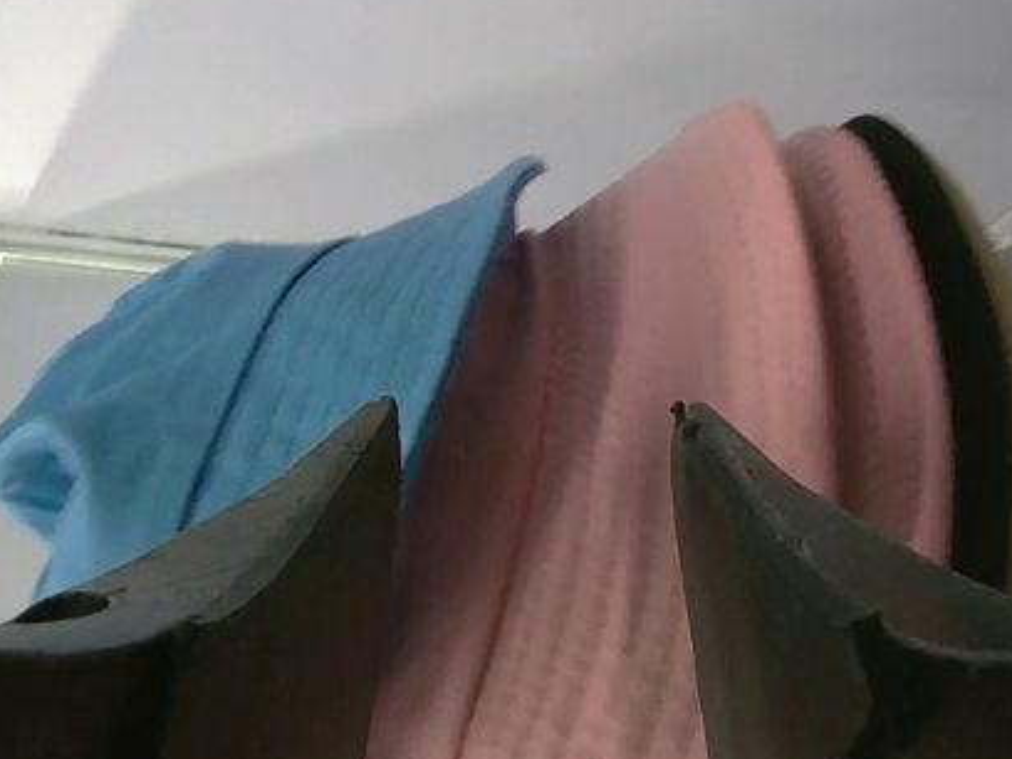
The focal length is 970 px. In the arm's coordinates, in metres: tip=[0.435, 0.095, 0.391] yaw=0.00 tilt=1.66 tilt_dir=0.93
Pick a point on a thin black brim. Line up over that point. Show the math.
Thin black brim: pixel (948, 347)
Going straight down, the gripper lands at: (992, 495)
Offset right in the image ≈ 0.018 m, after correcting for the viewing angle (in raw pixels, the point is left of the landing spot)
Offset up in the image ≈ 0.022 m
Image right, in the arm's axes = (cos(yaw), sin(yaw)) = (cos(0.00), sin(0.00)) = (1.000, 0.000)
Image up, in the arm's axes = (-sin(yaw), cos(yaw)) = (0.000, 1.000)
Move = offset right × image right + offset up × image up = 0.018 × (1.000, 0.000) + 0.022 × (0.000, 1.000) = (0.018, 0.022) m
New position = tip + move = (0.435, 0.095) + (0.018, 0.022) = (0.453, 0.117) m
Length of the move = √(0.018² + 0.022²) = 0.028 m
Lined up before the move (within 0.02 m)? 0.028 ≥ 0.02, so no
